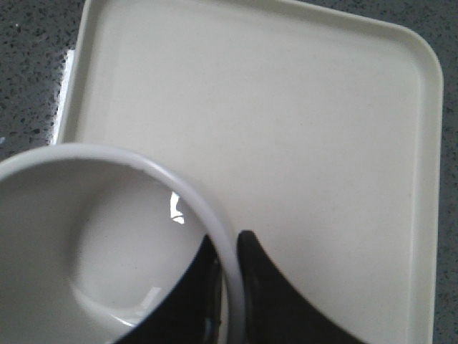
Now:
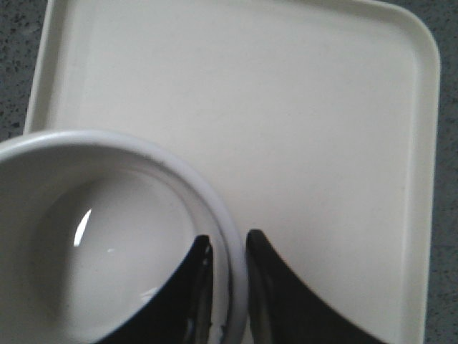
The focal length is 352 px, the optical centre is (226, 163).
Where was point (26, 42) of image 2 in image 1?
[47, 55]
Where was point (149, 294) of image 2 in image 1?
[163, 293]
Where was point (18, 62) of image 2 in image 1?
[38, 73]
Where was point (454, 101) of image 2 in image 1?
[448, 110]
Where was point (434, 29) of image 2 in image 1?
[427, 43]
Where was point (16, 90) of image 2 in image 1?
[36, 99]
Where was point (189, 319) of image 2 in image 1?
on the gripper
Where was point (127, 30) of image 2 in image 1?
[141, 43]
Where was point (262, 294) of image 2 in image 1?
on the gripper
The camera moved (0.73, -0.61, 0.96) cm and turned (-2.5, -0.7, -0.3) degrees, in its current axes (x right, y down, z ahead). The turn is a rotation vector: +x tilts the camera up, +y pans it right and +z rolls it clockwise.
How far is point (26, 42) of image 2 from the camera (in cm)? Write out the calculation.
Same point in image 1: (47, 55)
Lens distortion: small
Without the rotation = (47, 55) rotated by (2.5, 0.7, 0.3) degrees = (50, 38)
Shift in x = 50 - 26 = 24 px
Pixels from centre = 50 - 226 = -176 px
Depth = (focal length * move right - pixels from centre * move ahead) / shift = (352 * 0.73 - (-176) * 0.96) / 24 = (256.96 - (-168.96)) / 24 = 425.92 / 24 = 17.7 cm
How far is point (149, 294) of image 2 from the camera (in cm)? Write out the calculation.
Same point in image 1: (163, 293)
Lens distortion: small
Without the rotation = (163, 293) rotated by (2.5, 0.7, 0.3) degrees = (168, 275)
Shift in x = 168 - 149 = 19 px
Pixels from centre = 168 - 226 = -58 px
Depth = (focal length * move right - pixels from centre * move ahead) / shift = (352 * 0.73 - (-58) * 0.96) / 19 = (256.96 - (-55.68)) / 19 = 312.64 / 19 = 16.5 cm
